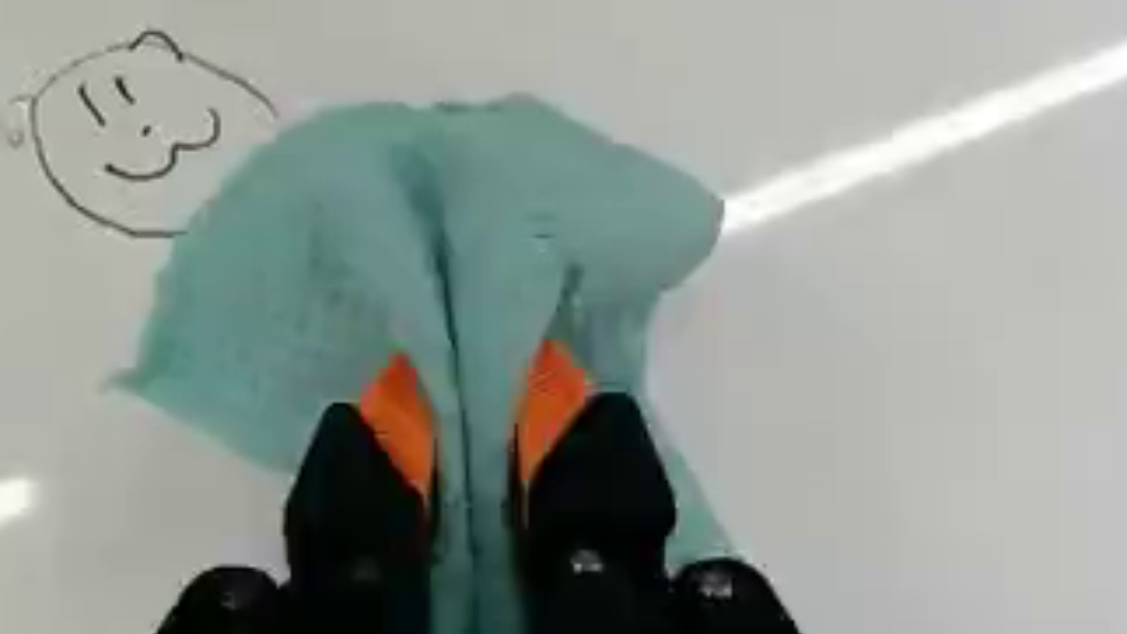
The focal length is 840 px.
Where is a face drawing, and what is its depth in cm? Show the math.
Position in the image: (148, 138)
Opposite edges: (69, 205), (201, 56)
Span in the image = sqrt((201 - 69)**2 + (205 - 56)**2) = 199 px
Actual span ~ 8.6 cm
Depth = focal length * actual span / span in the image = 840 * 8.6 / 199 = 36.3 cm
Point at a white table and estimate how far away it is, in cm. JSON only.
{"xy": [1076, 408], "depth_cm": 27.3}
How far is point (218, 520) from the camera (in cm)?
27.4
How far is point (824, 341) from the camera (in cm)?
29.0
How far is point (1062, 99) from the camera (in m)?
0.331
